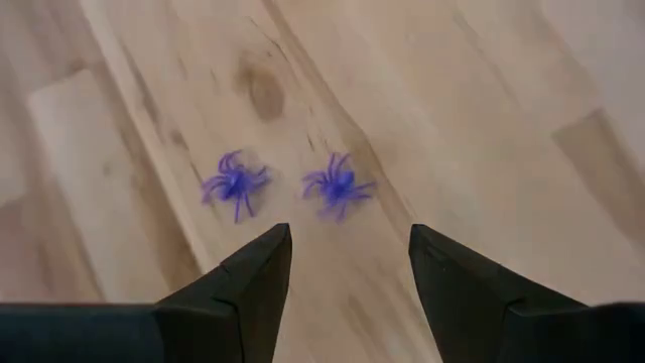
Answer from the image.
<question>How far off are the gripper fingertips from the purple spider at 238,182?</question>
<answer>around 7.5 centimeters</answer>
